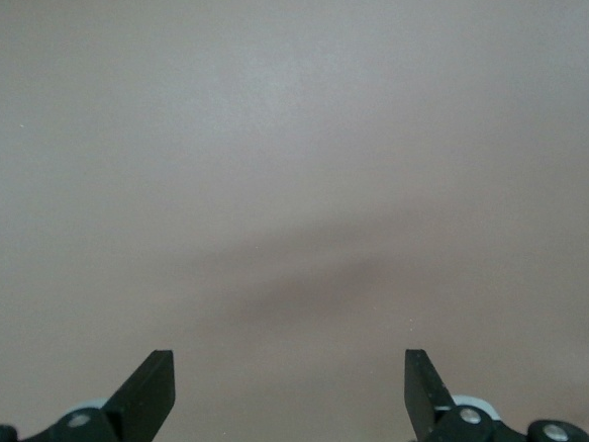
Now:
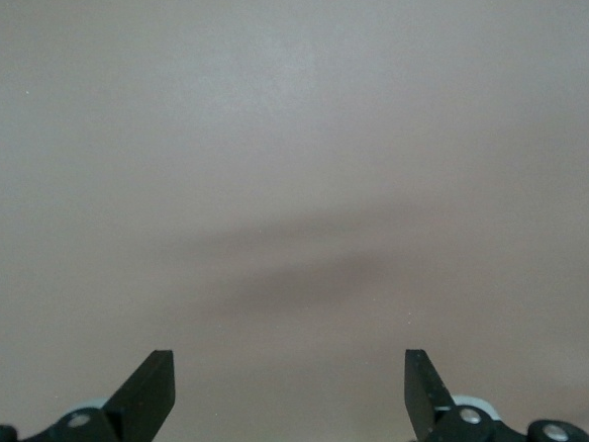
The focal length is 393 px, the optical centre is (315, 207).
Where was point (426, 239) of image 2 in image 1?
[422, 244]
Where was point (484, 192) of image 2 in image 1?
[476, 194]
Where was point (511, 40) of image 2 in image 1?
[492, 44]
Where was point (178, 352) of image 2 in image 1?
[183, 370]
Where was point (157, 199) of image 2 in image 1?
[154, 221]
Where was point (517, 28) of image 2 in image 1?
[497, 32]
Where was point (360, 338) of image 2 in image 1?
[362, 346]
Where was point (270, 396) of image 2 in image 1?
[277, 410]
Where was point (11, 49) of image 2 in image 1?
[7, 85]
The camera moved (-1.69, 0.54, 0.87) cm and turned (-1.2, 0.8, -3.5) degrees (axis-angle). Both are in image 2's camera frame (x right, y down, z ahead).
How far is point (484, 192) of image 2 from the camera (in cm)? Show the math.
In image 1: (476, 194)
Lens distortion: small
With the camera's turn undone = (476, 194) rotated by (1.2, -0.8, 3.5) degrees = (470, 195)
Disparity in x = 470 - 484 = -14 px
Pixels from centre = 470 - 315 = 155 px
Depth = (focal length × move right - pixels from centre × move ahead) / disparity = (393 × (-1.69) - 155 × 0.87) / (-14) = (-664.17 - 134.85) / (-14) = -799.02 / (-14) = 57.1 cm
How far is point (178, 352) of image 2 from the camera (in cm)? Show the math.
In image 1: (183, 370)
Lens distortion: small
With the camera's turn undone = (183, 370) rotated by (1.2, -0.8, 3.5) degrees = (169, 353)
Disparity in x = 169 - 178 = -9 px, too small to triangulate
Depth ≈ 58.9 cm
